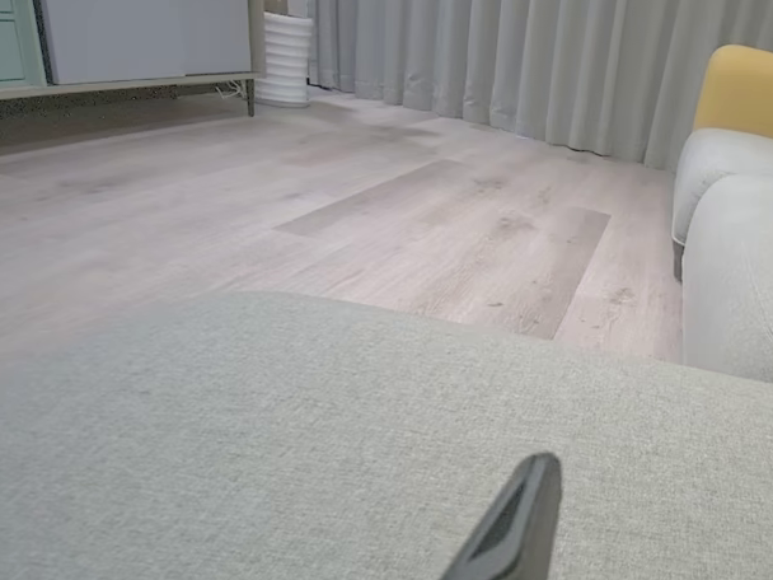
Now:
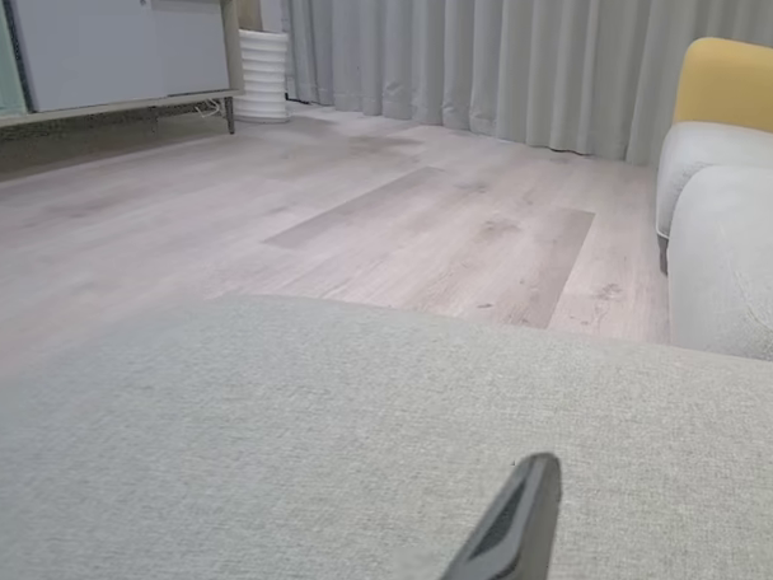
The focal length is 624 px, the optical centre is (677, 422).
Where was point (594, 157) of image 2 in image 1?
[612, 158]
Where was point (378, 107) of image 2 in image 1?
[398, 97]
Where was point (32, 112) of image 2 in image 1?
[51, 84]
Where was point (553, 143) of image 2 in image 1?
[572, 141]
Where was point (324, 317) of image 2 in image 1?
[335, 321]
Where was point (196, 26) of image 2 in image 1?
[221, 6]
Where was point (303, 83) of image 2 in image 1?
[325, 69]
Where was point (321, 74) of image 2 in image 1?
[343, 61]
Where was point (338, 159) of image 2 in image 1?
[356, 147]
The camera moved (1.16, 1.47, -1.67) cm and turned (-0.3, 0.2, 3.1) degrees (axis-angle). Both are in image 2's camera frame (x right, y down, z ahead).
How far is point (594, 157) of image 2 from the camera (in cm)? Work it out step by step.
Same point in image 1: (612, 158)
Lens distortion: small
Without the rotation = (612, 158) rotated by (0.3, -0.2, -3.1) degrees = (595, 158)
Disparity in x = 595 − 594 = 1 px, too small to triangulate
Estimated depth ≈ 333.5 cm
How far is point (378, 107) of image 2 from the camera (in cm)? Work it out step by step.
Same point in image 1: (398, 97)
Lens distortion: small
Without the rotation = (398, 97) rotated by (0.3, -0.2, -3.1) degrees = (377, 108)
Disparity in x = 377 − 378 = -1 px, too small to triangulate
Estimated depth ≈ 322.8 cm
